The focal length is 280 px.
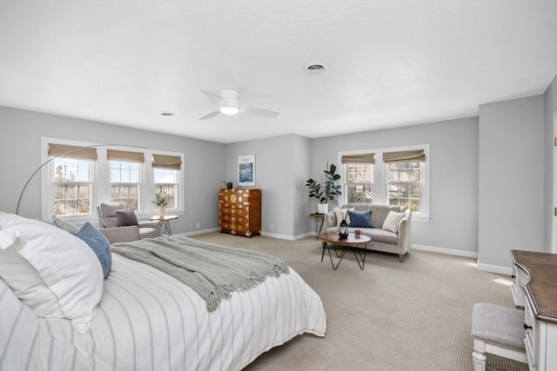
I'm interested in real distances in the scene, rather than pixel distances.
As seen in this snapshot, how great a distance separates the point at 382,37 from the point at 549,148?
9.21 ft

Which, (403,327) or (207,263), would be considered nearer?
(207,263)

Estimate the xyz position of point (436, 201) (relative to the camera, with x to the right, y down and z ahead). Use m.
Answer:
(2.97, 0.29, 5.19)

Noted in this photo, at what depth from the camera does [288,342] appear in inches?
87.5

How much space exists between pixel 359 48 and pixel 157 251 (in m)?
2.46

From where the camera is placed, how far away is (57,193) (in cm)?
480

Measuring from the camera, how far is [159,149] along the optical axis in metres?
6.17

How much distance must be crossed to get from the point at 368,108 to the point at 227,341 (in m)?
3.73

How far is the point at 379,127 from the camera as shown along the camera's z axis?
5598 mm

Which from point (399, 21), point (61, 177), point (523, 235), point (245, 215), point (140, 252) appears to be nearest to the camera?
point (399, 21)

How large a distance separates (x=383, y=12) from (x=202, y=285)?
2158 millimetres

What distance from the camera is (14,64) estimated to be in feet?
8.96

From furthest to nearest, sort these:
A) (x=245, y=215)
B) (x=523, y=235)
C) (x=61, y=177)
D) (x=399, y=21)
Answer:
(x=245, y=215) > (x=61, y=177) > (x=523, y=235) > (x=399, y=21)

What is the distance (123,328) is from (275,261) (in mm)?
1154

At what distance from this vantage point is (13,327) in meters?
1.03

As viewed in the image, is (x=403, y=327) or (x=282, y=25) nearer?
(x=282, y=25)

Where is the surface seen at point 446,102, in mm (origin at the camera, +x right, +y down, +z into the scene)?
(2383, -1188, 3922)

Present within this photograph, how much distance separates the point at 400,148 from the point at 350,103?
86.4 inches

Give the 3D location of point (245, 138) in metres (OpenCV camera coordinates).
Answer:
(-0.81, -1.17, 6.84)

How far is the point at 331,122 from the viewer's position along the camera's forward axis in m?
5.11

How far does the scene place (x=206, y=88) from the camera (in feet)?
10.8

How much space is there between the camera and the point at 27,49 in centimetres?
243

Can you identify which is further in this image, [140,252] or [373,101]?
[373,101]
